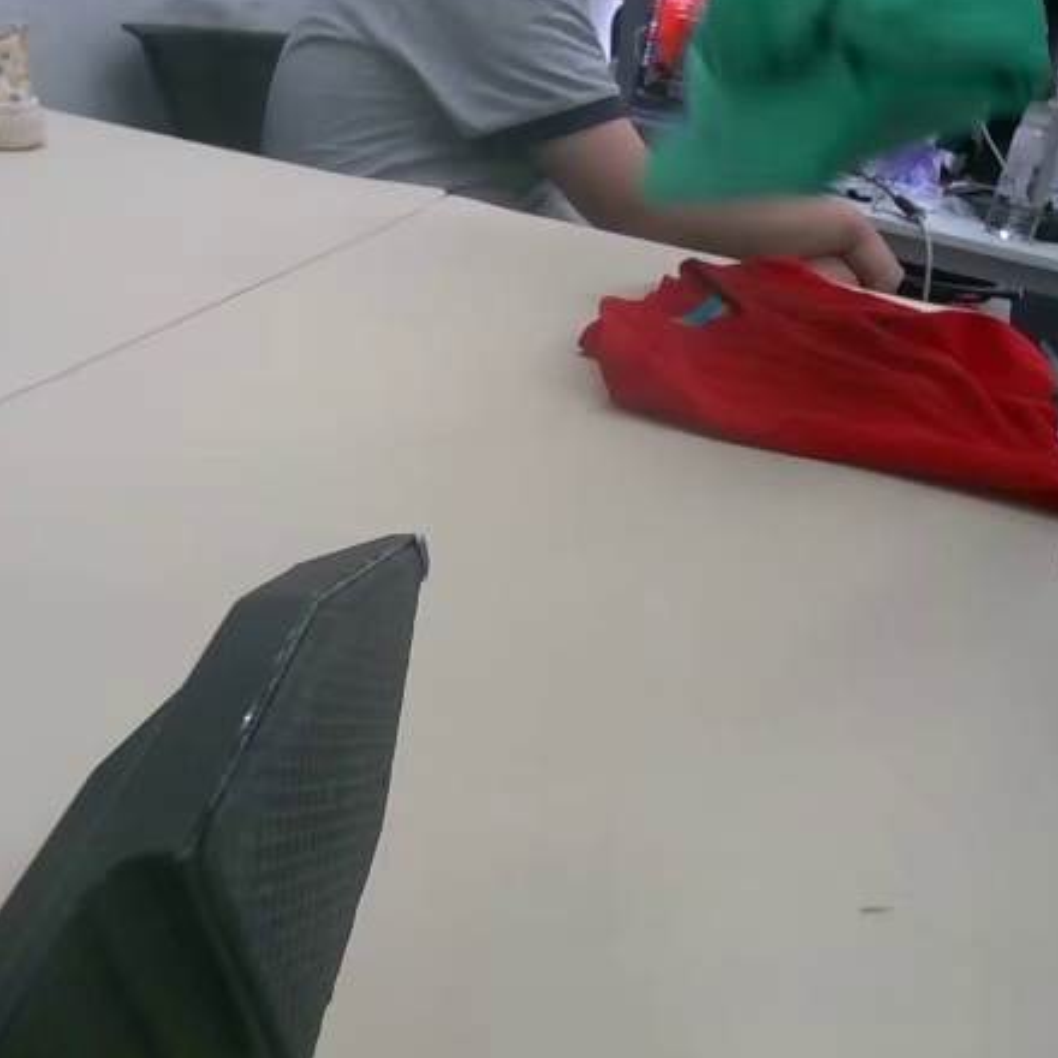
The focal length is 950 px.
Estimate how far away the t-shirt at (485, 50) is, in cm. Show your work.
Physical size ≈ 30.8 cm
Opposite edges: (306, 13), (610, 76)
Size in the image = √((610 − 306)² + (76 − 13)²) = 310 px
Distance from the camera = focal length × physical size / size in the image = 950 × 30.8 / 310 = 94.4 cm
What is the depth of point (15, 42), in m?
0.567
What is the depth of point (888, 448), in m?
0.371
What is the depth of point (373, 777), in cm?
8.3
